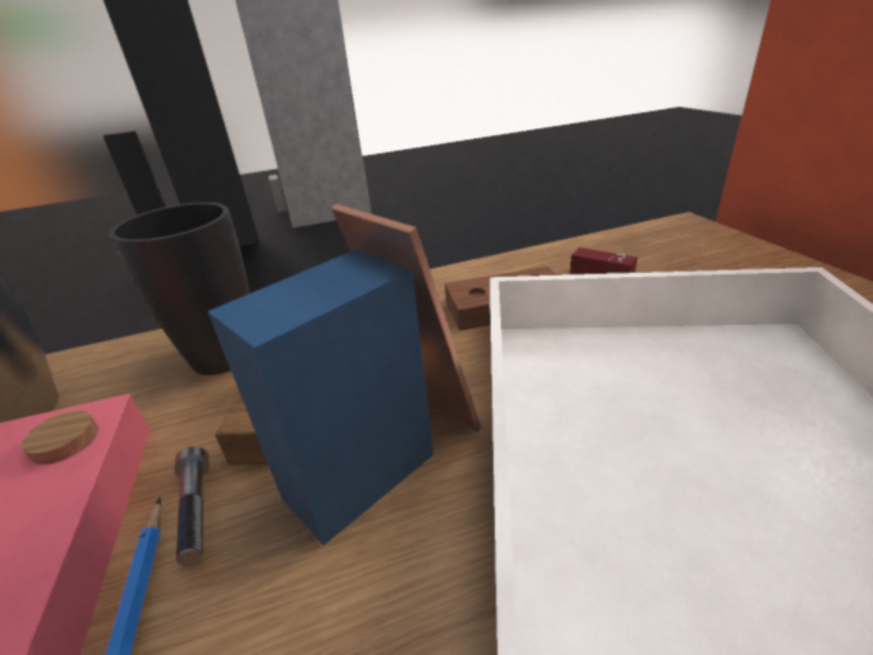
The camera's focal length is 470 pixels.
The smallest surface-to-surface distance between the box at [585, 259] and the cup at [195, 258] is 29.0 cm.
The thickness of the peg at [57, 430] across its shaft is 3.4 cm.
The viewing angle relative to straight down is 58 deg.
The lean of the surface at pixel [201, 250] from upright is 1 deg.
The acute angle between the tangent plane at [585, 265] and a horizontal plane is 89 deg.
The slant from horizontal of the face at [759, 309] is 90 deg.
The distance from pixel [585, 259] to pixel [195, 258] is 32.8 cm.
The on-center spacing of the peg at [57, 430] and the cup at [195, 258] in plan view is 13.0 cm.
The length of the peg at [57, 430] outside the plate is 0.9 cm.
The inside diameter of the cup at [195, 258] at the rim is 7.0 cm.
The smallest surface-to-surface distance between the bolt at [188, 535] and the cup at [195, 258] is 9.2 cm.
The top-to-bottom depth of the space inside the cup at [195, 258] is 11.4 cm.
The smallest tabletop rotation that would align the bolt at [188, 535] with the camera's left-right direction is 67 deg.
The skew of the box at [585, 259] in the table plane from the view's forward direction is 53 deg.
